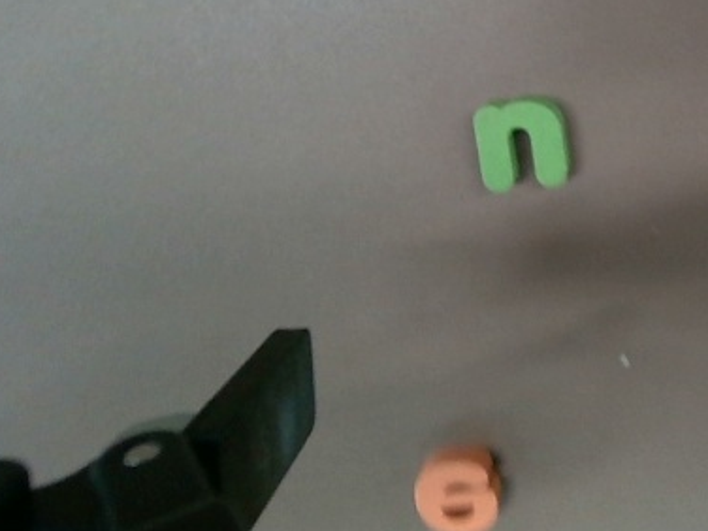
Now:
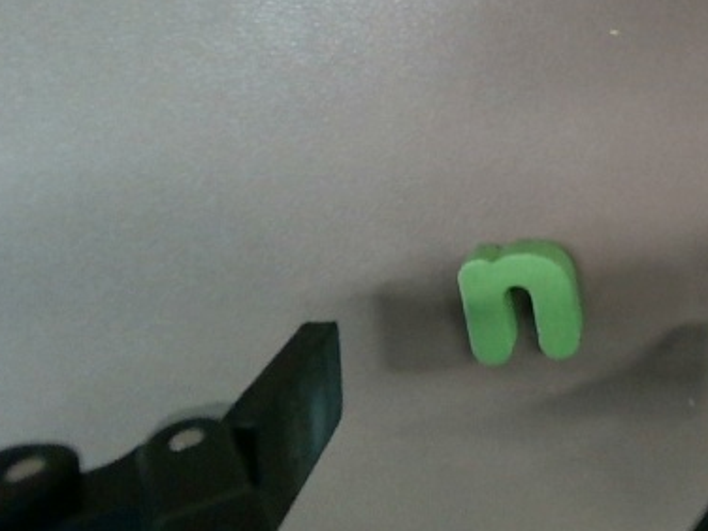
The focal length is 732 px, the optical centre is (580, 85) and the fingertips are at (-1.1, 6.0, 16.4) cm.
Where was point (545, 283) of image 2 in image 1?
[541, 126]
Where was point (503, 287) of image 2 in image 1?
[508, 128]
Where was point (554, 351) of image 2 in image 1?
[547, 179]
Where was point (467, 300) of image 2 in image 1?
[480, 139]
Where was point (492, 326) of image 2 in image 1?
[499, 161]
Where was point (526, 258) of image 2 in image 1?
[527, 106]
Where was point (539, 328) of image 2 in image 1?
[535, 161]
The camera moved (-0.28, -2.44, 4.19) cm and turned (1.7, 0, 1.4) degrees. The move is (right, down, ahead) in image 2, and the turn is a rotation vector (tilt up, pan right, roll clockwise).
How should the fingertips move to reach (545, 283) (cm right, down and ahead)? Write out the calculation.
Match in image 1: (541, 126)
Lens distortion: small
Without the rotation = (541, 126) rotated by (-1.7, 0, -1.4) degrees = (542, 149)
Parallax in y = 149 - 283 = -134 px
Pixels from centre = 149 - 85 = 64 px
Depth = (focal length · move down - pixels from centre · move ahead) / parallax = (732 · (-2.44) - 64 · 4.19) / (-134) = (-1786.08 - 268.16) / (-134) = -2054.24 / (-134) = 15.3 cm
Right of the camera = (x - centre x) · depth / focal length = (545 - 580) · 15.3 / 732 = -0.7 cm
Down from the camera = (y - centre y) · depth / focal length = (283 - 85) · 15.3 / 732 = 4.1 cm
From the fingertips = (right, down, depth) - fingertips = (-0.7, 4.1, 15.3) - (-1.1, 6.0, 16.4) = (0.4, -1.9, -1.1) cm
If I closed now, would that point be between the fingertips? no
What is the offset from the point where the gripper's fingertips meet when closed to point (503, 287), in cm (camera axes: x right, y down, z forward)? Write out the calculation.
Match in image 1: (508, 128)
Lens distortion: small
Without the rotation = (508, 128) rotated by (-1.7, 0, -1.4) degrees = (509, 152)
Parallax in y = 152 - 287 = -135 px
Pixels from centre = 152 - 85 = 67 px
Depth = (focal length · move down - pixels from centre · move ahead) / parallax = (732 · (-2.44) - 67 · 4.19) / (-135) = (-1786.08 - 280.73) / (-135) = -2066.81 / (-135) = 15.3 cm
Right of the camera = (x - centre x) · depth / focal length = (503 - 580) · 15.3 / 732 = -1.6 cm
Down from the camera = (y - centre y) · depth / focal length = (287 - 85) · 15.3 / 732 = 4.2 cm
From the fingertips = (right, down, depth) - fingertips = (-1.6, 4.2, 15.3) - (-1.1, 6.0, 16.4) = (-0.5, -1.8, -1.1) cm
If I closed now, would that point be between the fingertips? no
